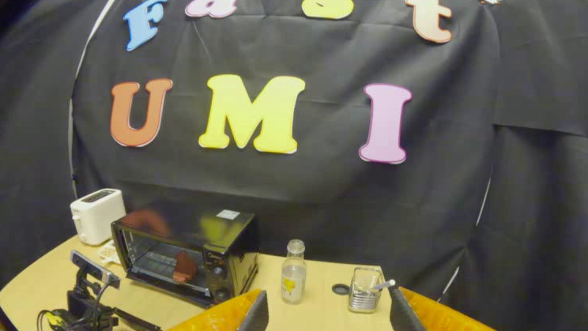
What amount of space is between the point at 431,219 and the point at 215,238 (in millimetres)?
747

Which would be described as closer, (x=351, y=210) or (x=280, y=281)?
(x=280, y=281)

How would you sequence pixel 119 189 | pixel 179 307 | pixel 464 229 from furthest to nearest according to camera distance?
pixel 119 189 > pixel 464 229 > pixel 179 307

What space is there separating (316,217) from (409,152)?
422mm

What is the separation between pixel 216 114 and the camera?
2.856 ft

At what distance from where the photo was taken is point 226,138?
88.0 centimetres

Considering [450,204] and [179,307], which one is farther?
[450,204]

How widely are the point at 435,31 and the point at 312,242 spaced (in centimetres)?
104.2

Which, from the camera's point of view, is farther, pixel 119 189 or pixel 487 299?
pixel 119 189

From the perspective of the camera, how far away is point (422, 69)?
751mm

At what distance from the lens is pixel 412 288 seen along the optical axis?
861 mm

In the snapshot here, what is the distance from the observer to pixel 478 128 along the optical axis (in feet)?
2.439

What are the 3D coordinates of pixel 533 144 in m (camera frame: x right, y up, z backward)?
(0.736, 0.111, -0.520)

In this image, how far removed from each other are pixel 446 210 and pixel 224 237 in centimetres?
77.0

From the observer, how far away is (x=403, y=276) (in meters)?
0.859

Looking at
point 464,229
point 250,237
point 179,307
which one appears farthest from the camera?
point 464,229

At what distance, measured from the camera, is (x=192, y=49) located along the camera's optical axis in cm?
83.7

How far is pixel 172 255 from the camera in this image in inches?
25.77

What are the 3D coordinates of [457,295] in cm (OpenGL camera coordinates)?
(66.6, -59.7, -74.8)

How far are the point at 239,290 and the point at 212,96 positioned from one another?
724mm

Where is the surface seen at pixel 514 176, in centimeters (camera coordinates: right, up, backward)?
(72.5, -1.2, -60.1)

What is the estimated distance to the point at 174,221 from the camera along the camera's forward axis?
0.603 meters

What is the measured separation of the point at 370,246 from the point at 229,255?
0.572 metres
